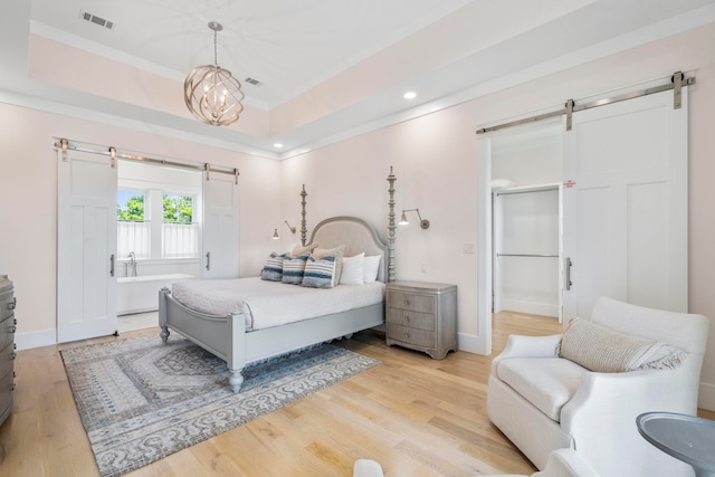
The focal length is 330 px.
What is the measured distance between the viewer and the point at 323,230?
515 centimetres

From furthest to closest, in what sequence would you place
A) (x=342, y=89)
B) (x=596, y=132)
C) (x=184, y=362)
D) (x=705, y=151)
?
(x=342, y=89) → (x=184, y=362) → (x=596, y=132) → (x=705, y=151)

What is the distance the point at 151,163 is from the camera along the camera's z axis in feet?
15.2

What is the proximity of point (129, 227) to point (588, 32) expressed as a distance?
793cm

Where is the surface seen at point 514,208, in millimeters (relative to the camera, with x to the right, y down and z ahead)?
(2621, -504, 5582)

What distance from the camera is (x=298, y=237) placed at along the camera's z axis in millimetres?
5754

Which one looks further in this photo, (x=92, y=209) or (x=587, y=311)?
(x=92, y=209)

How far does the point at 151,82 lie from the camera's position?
4055 mm

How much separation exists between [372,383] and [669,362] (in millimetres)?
1950

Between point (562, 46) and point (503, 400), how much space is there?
9.20ft

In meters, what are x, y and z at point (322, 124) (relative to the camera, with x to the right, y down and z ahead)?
(-0.48, -1.56, 4.59)

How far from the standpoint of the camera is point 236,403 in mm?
2494

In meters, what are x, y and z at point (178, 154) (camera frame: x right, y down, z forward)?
(-2.62, -1.22, 4.88)

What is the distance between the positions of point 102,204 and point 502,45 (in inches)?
188

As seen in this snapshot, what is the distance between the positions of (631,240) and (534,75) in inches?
66.2

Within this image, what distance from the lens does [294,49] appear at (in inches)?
145

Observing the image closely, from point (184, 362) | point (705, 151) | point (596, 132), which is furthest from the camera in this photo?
point (184, 362)

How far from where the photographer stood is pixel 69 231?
13.0 feet

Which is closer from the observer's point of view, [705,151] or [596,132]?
[705,151]

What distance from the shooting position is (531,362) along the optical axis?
206cm

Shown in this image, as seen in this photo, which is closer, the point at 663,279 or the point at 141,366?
the point at 663,279

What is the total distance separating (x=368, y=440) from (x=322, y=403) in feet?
1.86

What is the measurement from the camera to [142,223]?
7.06 m
